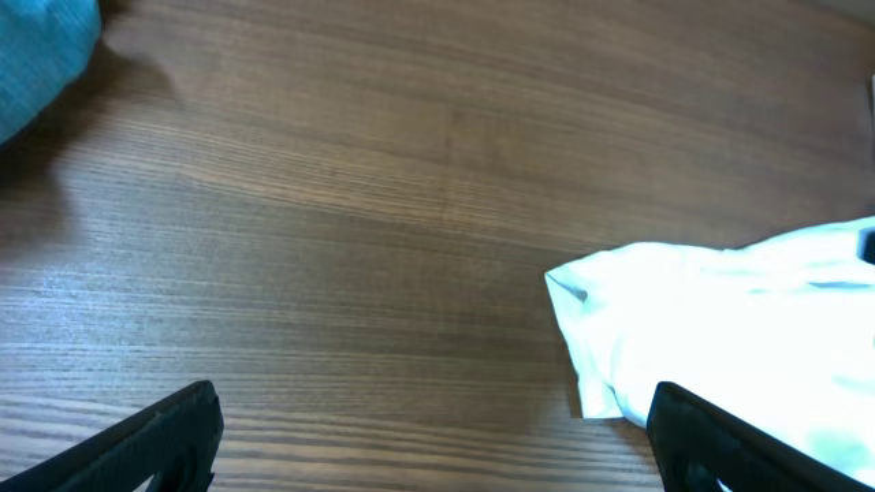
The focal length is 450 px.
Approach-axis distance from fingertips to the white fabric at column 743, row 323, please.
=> around 20.4 cm
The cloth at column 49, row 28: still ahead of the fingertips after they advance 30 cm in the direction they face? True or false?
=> false
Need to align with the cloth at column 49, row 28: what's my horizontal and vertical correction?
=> left 19.1 cm, up 7.4 cm
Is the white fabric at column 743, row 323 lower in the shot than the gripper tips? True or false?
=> false
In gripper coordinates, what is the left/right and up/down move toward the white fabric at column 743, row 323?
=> right 23.1 cm, down 12.6 cm
